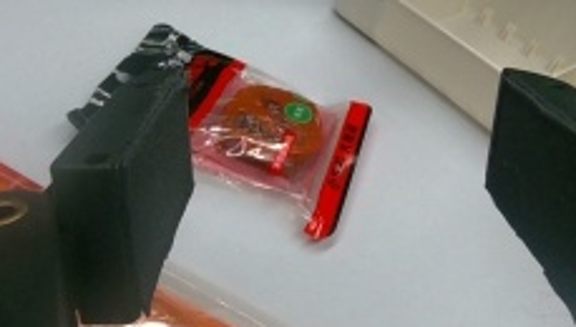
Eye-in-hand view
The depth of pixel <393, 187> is 33 cm.
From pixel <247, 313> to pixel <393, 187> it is 12 cm.
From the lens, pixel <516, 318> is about 28 cm away.
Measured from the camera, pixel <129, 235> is 8 cm away.
